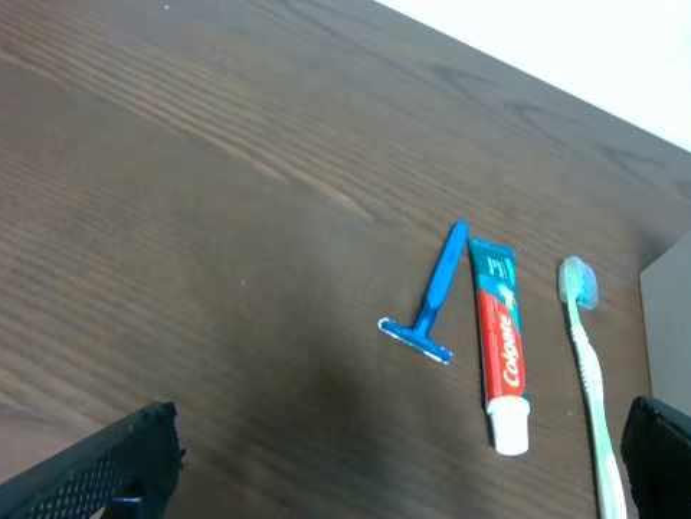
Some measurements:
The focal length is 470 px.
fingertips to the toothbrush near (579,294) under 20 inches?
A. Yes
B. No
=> A. Yes
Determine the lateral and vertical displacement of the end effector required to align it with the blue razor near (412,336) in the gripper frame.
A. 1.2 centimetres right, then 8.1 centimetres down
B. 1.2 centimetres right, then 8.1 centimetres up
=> A. 1.2 centimetres right, then 8.1 centimetres down
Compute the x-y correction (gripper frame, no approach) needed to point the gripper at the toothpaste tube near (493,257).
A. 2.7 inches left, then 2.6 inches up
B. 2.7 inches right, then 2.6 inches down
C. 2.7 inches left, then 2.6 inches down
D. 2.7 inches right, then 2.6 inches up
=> B. 2.7 inches right, then 2.6 inches down
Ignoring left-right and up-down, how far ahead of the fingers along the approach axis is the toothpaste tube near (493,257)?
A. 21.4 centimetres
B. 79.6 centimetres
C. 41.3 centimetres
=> A. 21.4 centimetres
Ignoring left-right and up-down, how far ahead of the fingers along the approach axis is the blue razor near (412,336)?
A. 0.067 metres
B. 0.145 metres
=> B. 0.145 metres
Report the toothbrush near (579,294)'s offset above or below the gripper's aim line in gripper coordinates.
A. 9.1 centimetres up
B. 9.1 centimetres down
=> B. 9.1 centimetres down
